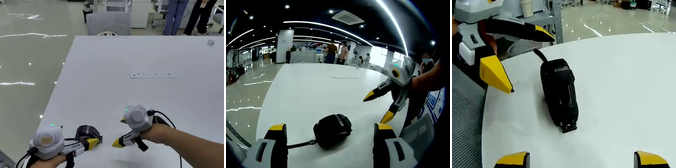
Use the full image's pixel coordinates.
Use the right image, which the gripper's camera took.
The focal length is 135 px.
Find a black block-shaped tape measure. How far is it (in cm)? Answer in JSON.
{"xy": [558, 92], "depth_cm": 18.7}
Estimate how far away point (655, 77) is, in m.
0.298
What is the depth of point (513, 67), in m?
0.330
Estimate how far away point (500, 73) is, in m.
0.123
